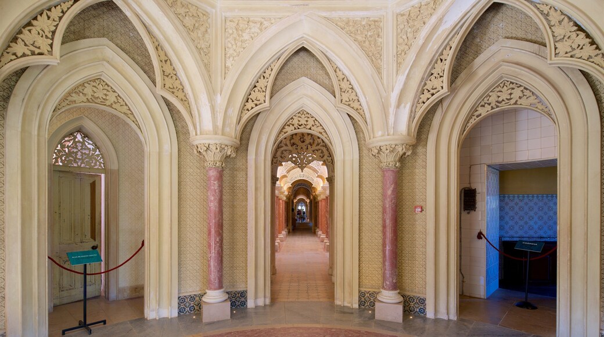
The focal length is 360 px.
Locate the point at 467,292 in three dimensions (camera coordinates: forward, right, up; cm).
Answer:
(734, 334, -250)

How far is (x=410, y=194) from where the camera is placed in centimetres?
626

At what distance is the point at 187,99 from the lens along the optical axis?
572 centimetres

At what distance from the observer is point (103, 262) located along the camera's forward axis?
7.29 metres

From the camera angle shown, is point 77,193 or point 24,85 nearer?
point 24,85

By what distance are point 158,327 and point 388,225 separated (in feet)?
12.8

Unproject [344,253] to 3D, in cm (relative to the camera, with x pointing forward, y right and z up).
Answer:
(650, 75, -151)

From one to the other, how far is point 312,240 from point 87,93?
46.5 feet

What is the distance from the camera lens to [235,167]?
652 cm

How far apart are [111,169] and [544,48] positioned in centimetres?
765

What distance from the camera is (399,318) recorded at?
576 cm

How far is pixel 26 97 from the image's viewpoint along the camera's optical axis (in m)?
4.54

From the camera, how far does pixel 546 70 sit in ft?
16.7

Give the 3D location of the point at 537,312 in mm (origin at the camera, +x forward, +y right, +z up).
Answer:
(6250, 4041, -2466)

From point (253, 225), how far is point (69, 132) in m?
3.83

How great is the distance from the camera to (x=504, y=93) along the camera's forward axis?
5.61m

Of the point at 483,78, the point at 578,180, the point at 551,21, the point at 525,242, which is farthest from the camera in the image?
the point at 525,242

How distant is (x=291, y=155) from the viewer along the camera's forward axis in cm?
778

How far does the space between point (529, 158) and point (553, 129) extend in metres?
0.65

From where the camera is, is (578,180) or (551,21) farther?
(578,180)

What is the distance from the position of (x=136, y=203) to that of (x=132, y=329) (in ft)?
9.02

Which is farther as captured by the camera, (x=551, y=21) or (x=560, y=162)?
(x=560, y=162)

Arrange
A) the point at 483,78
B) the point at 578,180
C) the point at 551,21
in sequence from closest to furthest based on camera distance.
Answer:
the point at 551,21
the point at 578,180
the point at 483,78
